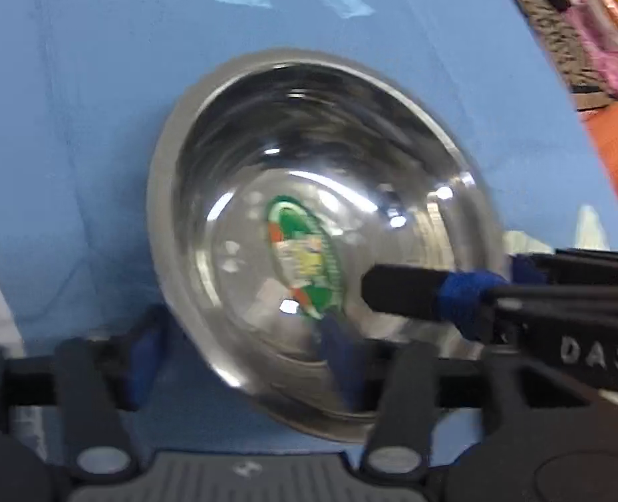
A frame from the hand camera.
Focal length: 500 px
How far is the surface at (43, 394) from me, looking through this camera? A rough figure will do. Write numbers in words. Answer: Three inches.
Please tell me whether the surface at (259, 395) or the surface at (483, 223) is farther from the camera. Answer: The surface at (483, 223).
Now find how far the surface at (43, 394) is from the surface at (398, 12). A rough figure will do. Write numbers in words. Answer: Thirteen inches.
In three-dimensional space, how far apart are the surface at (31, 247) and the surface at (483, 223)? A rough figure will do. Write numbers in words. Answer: Seven inches.
